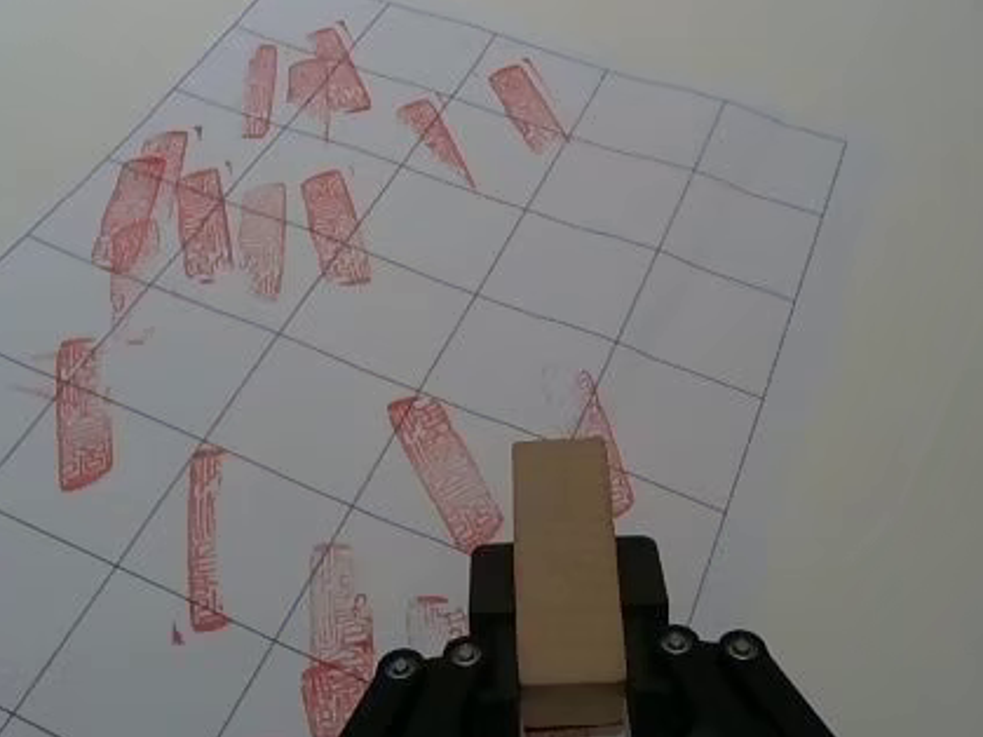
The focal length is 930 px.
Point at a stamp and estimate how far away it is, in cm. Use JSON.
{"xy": [439, 458], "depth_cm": 22.9}
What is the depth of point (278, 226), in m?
0.26
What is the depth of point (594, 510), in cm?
16.1
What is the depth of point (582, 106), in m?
0.29
